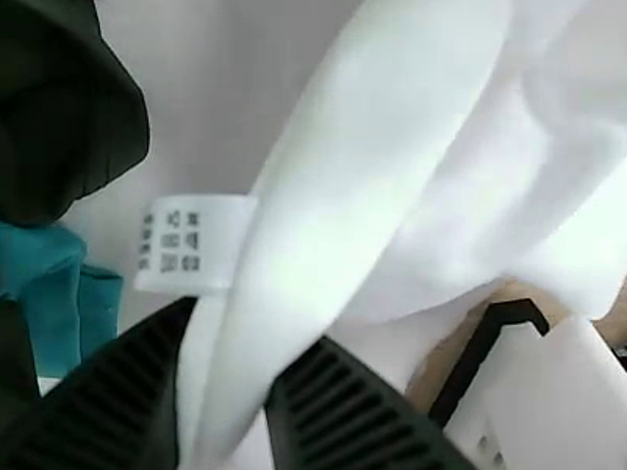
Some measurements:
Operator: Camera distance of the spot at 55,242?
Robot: 20.1 centimeters
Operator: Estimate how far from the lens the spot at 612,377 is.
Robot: 21.2 centimeters
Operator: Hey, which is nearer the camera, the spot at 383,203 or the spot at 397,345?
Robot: the spot at 383,203
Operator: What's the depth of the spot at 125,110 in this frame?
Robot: 18.4 centimeters
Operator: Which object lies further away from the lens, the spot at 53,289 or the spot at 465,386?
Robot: the spot at 465,386
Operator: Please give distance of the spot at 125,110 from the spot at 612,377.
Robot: 15.7 centimeters
